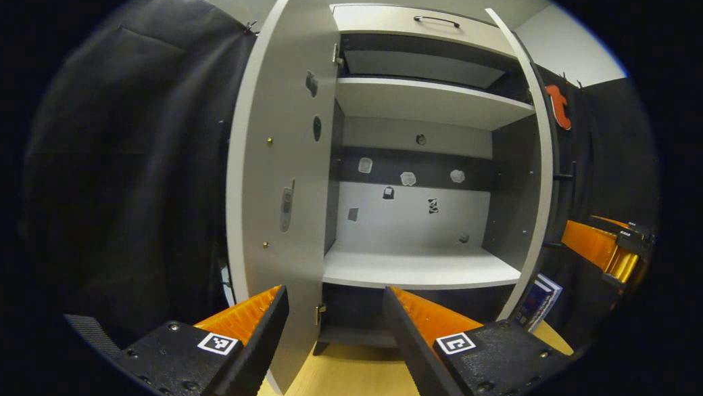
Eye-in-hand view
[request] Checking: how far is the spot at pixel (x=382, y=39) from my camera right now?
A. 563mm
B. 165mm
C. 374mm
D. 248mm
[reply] C. 374mm
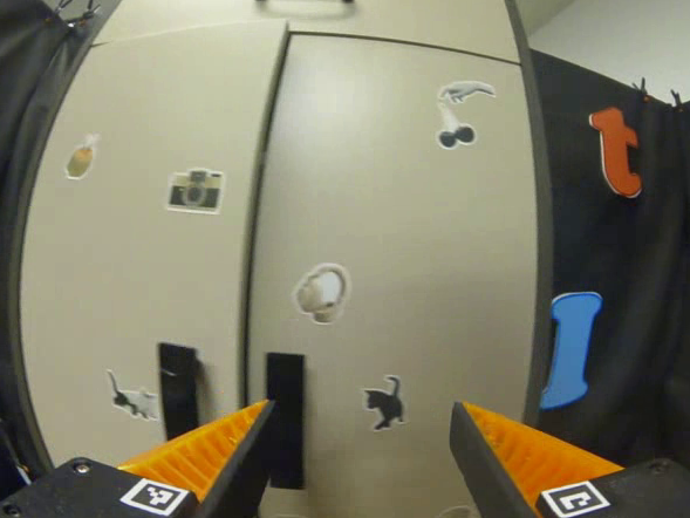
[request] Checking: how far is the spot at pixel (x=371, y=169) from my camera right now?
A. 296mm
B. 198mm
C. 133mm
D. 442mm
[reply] A. 296mm
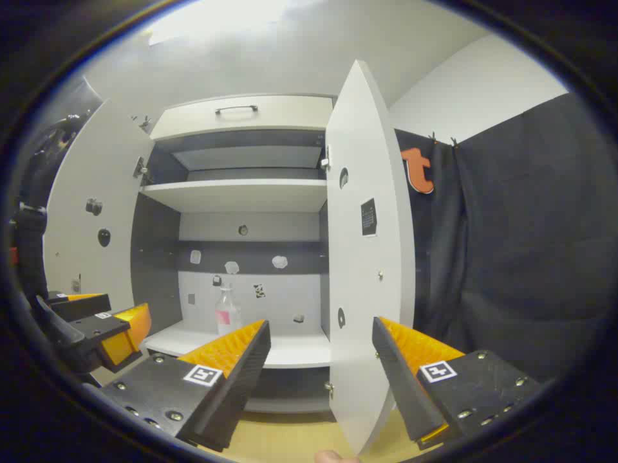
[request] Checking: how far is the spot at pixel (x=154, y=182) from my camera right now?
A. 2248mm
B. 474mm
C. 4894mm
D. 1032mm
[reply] B. 474mm
